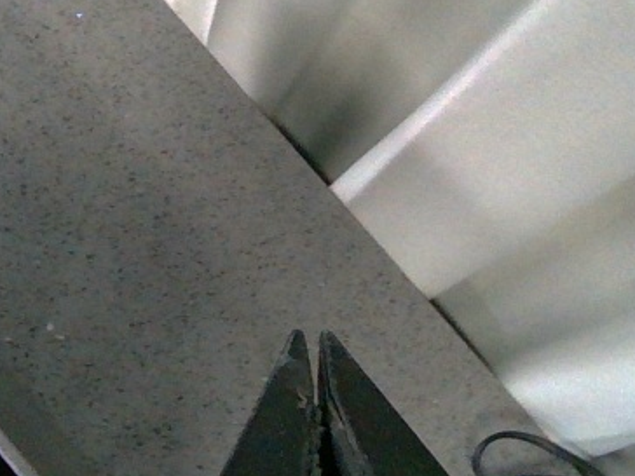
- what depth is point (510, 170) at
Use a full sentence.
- The camera sees point (510, 170) at a depth of 330 millimetres.
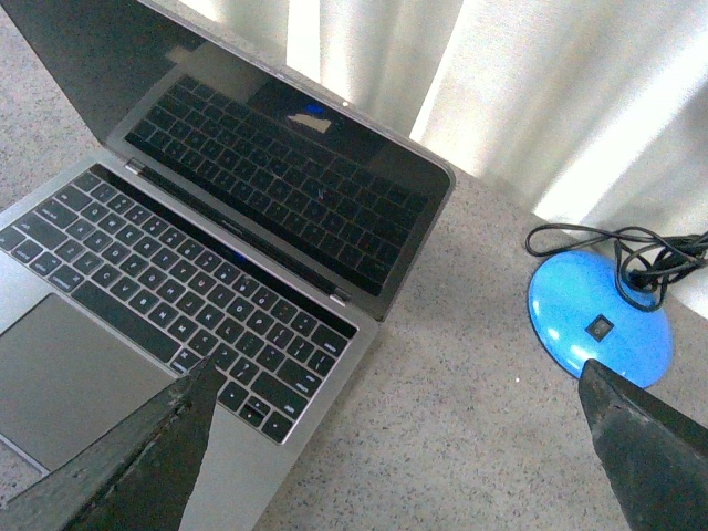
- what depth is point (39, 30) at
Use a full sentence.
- The camera sees point (39, 30) at a depth of 259 millimetres.
